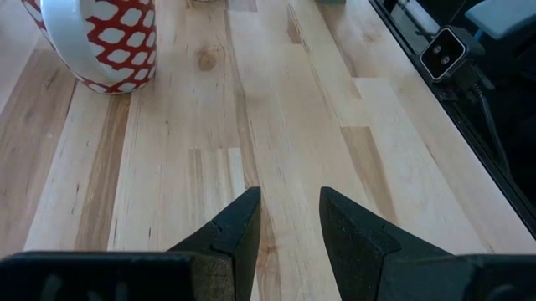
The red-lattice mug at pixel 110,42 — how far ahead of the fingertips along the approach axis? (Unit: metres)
around 0.098 m
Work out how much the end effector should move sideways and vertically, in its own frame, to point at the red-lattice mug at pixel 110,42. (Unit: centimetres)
11.8 cm to the left and 6.4 cm up
